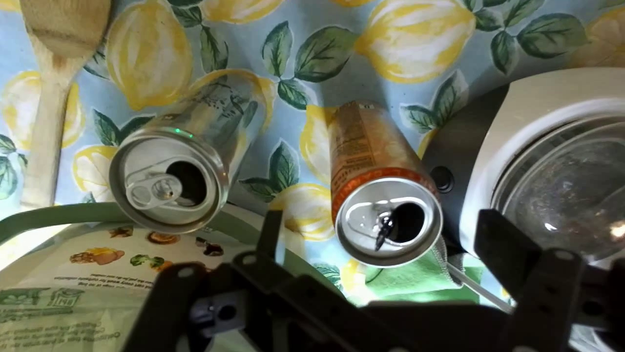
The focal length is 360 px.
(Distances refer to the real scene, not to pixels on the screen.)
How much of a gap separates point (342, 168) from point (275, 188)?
16.0 cm

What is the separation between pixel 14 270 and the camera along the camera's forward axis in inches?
8.31

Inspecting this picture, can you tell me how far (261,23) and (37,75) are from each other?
20.0 cm

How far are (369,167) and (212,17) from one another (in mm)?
194

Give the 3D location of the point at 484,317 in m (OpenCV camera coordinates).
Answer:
(0.043, 0.035, 0.091)

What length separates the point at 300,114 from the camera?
31.5 cm

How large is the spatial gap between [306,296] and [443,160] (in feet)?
0.799

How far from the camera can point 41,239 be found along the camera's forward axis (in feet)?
0.877

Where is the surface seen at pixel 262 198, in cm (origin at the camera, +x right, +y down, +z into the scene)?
(-5.1, 1.9, 35.2)

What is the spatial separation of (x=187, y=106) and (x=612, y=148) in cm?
29.8

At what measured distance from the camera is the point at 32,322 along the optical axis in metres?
0.166

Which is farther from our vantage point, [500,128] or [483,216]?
[500,128]

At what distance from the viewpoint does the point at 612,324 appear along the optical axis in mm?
112

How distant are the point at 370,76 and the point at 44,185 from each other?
32.9cm

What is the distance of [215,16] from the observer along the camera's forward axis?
284mm

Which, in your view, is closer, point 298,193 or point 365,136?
point 365,136

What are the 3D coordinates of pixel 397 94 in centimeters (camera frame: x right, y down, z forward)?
(7.0, -7.2, 30.5)

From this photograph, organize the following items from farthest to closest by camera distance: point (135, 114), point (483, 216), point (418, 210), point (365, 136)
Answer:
point (135, 114) → point (365, 136) → point (418, 210) → point (483, 216)

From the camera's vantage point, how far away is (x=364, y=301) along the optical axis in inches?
16.04

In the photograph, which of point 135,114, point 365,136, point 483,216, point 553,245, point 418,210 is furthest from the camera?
point 135,114

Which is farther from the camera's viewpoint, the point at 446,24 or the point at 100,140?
the point at 100,140

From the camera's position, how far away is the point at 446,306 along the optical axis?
95 millimetres

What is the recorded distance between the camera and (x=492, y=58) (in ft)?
0.953
